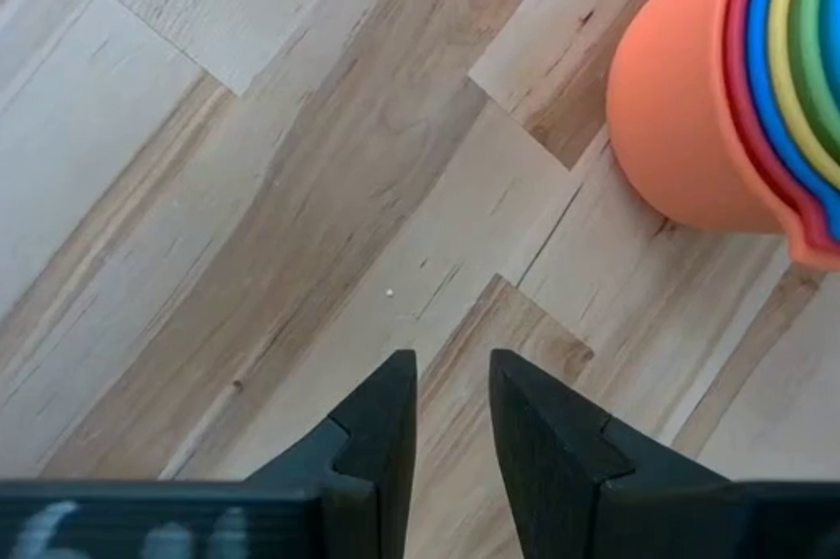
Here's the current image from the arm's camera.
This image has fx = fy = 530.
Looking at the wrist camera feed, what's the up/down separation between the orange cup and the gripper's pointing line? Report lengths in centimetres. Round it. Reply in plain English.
In the gripper's frame, the orange cup sits relative to its pointing line, up or down, at 4 cm up.

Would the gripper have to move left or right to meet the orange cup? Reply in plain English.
To line up with the orange cup, the gripper must shift right.

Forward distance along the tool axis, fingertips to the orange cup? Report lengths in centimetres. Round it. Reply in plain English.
The axial distance from the jaws to the orange cup is 4 cm.

